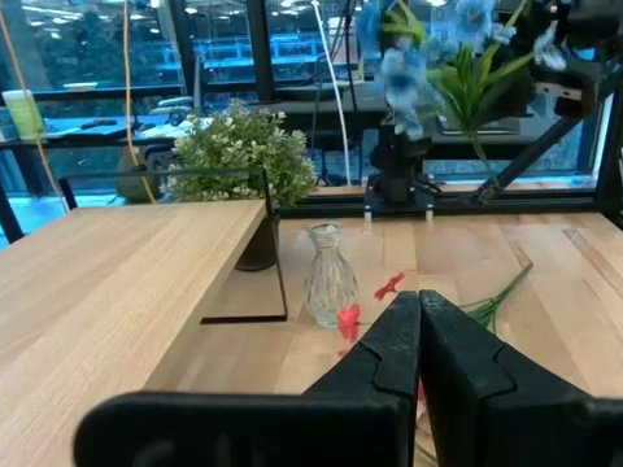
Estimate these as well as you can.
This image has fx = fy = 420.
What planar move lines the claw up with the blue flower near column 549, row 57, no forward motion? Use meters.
Right 0.168 m / up 0.082 m.
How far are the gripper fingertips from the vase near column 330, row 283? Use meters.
About 0.348 m.
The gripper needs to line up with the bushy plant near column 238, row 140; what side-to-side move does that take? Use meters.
Left 0.165 m.
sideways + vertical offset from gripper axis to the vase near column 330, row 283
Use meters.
Left 0.051 m / down 0.145 m.
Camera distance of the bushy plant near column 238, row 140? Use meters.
About 0.497 m.
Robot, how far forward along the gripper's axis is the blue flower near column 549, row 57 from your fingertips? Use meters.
About 0.349 m.
